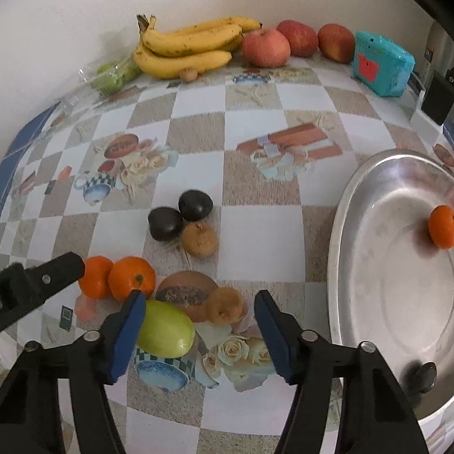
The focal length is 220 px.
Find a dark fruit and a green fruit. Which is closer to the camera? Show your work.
Dark fruit: pixel (196, 205), depth ≈ 16.2 cm
Green fruit: pixel (166, 335), depth ≈ 12.3 cm
Compare the depths: 12.3 < 16.2
Answer: green fruit
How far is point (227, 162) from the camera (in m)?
0.190
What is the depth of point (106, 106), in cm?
29.6
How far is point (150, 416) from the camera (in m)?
0.131
